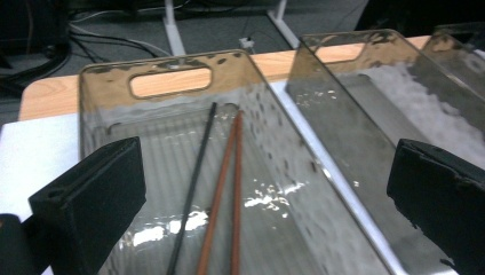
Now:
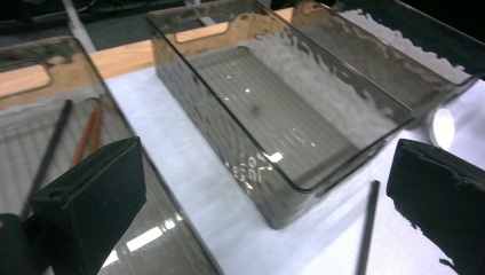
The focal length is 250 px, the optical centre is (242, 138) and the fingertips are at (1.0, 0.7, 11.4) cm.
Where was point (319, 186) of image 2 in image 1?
out of view
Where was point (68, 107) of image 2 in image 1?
[213, 108]
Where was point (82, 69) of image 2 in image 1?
[239, 77]
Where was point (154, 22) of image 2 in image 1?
[306, 43]
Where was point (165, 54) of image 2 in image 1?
[308, 72]
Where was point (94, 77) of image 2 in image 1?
[249, 86]
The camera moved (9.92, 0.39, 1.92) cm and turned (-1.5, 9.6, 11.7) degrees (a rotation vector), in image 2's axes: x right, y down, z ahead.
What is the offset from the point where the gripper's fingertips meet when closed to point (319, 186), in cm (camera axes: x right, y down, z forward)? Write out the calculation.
Same point in image 1: out of view, so can't triangulate
Depth by eye ≈ 16.6 cm
Right of the camera = (x − centre x) × depth / focal length = (319 − 242) × 16.6 / 250 = 5.1 cm
Down from the camera = (y − centre y) × depth / focal length = (186 − 138) × 16.6 / 250 = 3.2 cm
Offset = (right, down, depth) − fingertips = (5.1, 3.2, 16.6) − (1.0, 0.7, 11.4) = (4.1, 2.5, 5.2) cm
Between the fingers? no
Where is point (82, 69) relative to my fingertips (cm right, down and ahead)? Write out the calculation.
Same point in image 1: (239, 77)
Lens distortion: small
Corrected for the turn = (239, 77) rotated by (1.5, -9.6, -11.7) degrees = (183, 75)
Parallax in x = 183 − 82 = 101 px
Pixels from centre = 183 − 242 = -59 px
Depth = (focal length × move right − pixels from centre × move ahead) / parallax = (250 × 9.92 − (-59) × 1.92) / 101 = (2480 − (-113.28)) / 101 = 2593.28 / 101 = 25.7 cm
Right of the camera ≈ -16.7 cm
Down from the camera ≈ -7.1 cm
Offset = (right, down, depth) − fingertips = (-16.7, -7.1, 25.7) − (1.0, 0.7, 11.4) = (-17.7, -7.8, 14.3) cm
Between the fingers? no
